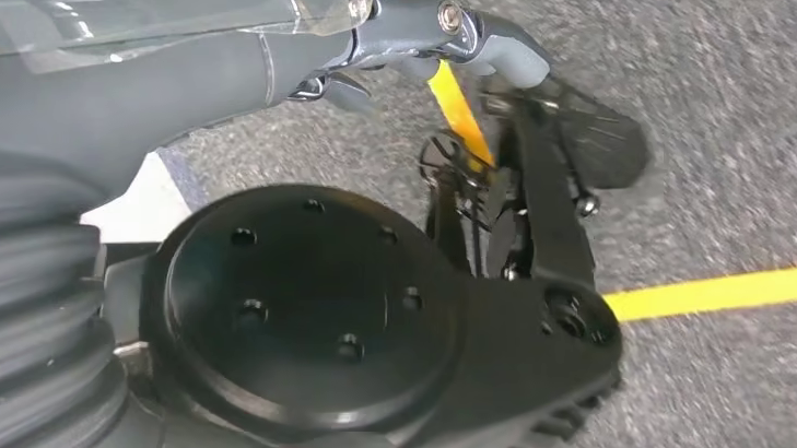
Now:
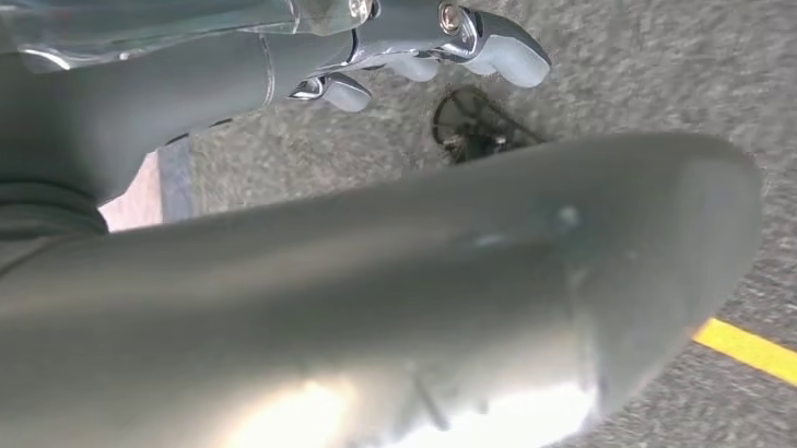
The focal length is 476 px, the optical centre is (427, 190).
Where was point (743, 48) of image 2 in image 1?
out of view
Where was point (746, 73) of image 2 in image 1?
out of view
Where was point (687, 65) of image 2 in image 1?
[766, 47]
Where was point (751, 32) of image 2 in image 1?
out of view
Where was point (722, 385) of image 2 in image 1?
[757, 390]
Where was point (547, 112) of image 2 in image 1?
[601, 89]
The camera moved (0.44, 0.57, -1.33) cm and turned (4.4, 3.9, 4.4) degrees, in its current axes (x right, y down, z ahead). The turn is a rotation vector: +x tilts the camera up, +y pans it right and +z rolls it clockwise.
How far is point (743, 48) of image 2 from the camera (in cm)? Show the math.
In image 1: out of view, so can't triangulate
Depth ≈ 31.3 cm
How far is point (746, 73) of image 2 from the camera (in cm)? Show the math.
In image 1: out of view, so can't triangulate
Depth ≈ 31.8 cm
